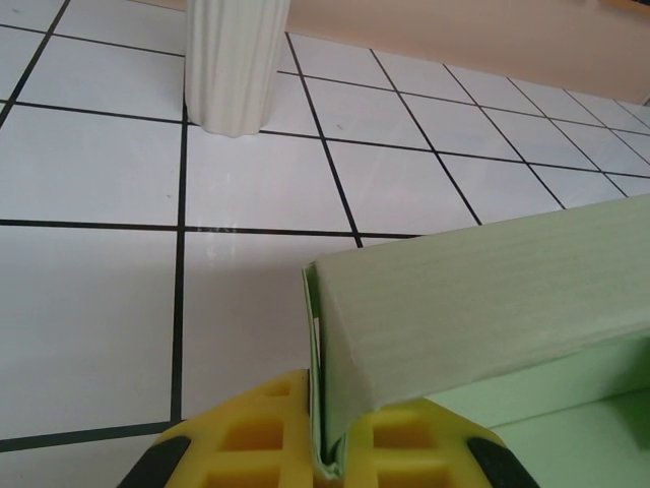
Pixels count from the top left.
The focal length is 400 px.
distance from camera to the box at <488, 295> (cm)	7.3
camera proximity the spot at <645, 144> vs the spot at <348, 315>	spot at <348, 315>
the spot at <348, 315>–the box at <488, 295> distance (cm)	2.6
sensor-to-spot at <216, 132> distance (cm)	27.2
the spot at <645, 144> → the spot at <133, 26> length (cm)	58.7
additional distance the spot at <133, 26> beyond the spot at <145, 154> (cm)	10.5
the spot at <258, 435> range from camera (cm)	7.2
